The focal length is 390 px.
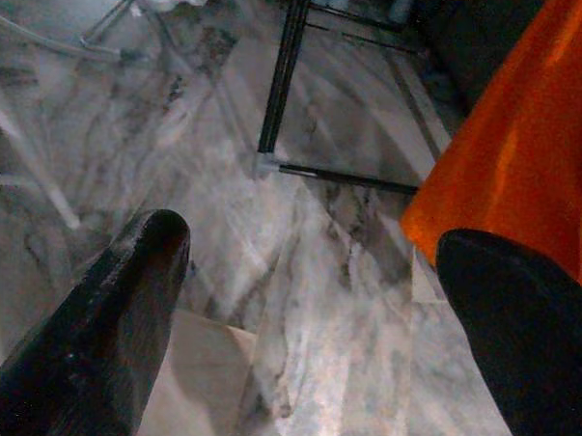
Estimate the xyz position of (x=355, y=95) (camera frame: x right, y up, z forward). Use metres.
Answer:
(0.188, 0.357, 1.138)

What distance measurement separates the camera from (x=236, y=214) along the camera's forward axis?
815mm

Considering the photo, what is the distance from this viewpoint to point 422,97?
1232 mm

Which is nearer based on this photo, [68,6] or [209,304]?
[209,304]

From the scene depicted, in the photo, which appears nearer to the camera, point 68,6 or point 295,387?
point 295,387

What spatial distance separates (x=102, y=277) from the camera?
0.217ft

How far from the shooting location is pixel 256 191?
85.9cm

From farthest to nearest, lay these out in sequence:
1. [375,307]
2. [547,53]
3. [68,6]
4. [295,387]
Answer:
[68,6] > [375,307] > [295,387] > [547,53]

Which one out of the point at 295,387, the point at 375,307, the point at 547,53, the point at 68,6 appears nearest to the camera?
the point at 547,53

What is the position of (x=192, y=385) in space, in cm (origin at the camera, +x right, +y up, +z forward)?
(-15.8, -26.9, 62.7)

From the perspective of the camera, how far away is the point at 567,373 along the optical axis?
6.1cm

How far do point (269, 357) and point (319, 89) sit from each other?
748 mm

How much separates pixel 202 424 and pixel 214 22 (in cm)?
104.1

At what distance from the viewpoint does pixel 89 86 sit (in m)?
0.879

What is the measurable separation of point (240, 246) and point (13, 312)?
1.271 ft

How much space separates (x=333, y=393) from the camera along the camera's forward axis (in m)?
0.680

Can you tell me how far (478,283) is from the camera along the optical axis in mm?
85

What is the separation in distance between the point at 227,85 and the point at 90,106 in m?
0.332

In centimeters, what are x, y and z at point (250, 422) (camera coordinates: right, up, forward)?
(-6.4, -32.6, 62.1)

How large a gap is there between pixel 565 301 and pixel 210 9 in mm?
1303

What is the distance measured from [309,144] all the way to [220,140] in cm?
22.1

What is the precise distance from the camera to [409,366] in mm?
747

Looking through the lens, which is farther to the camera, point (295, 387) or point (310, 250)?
point (310, 250)
